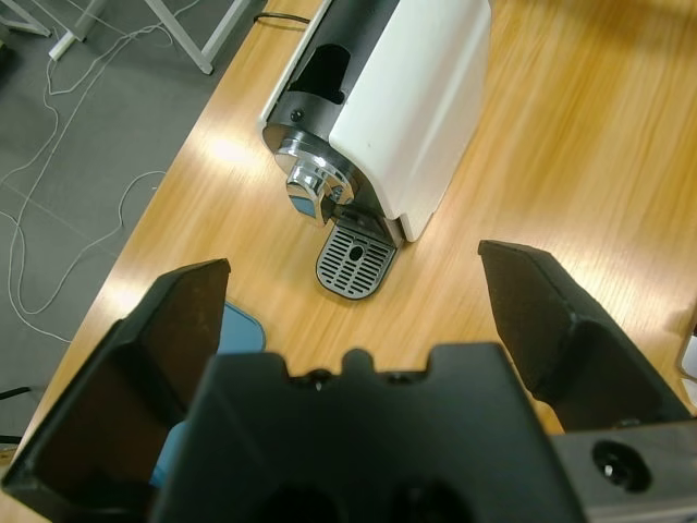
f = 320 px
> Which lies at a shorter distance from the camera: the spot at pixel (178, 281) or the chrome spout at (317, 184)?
the spot at pixel (178, 281)
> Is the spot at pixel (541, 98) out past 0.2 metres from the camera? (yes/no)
yes
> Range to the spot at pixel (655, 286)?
31.3 centimetres
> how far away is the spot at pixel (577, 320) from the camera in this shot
7.2 centimetres
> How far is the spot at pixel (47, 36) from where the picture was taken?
219.4 centimetres
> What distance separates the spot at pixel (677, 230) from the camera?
31.8 centimetres
